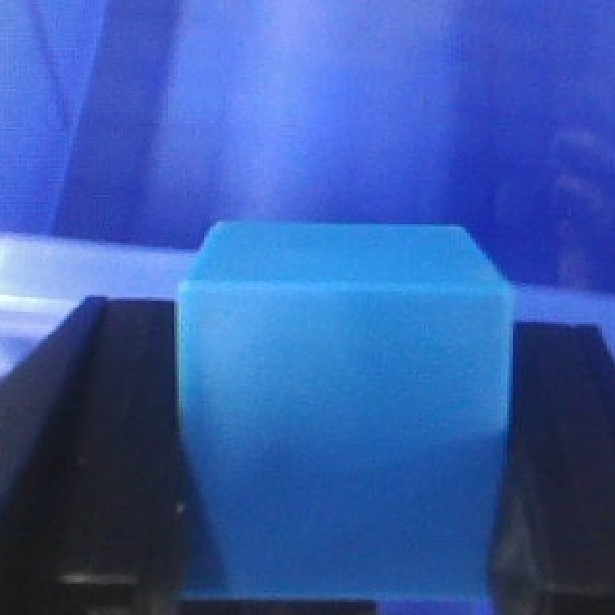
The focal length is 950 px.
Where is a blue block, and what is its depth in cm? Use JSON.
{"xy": [344, 349], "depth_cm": 9.7}
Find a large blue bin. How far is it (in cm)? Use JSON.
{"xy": [608, 12], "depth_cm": 49.1}
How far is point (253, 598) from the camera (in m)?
0.10
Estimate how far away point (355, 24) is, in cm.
46.9
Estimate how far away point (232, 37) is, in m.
0.46
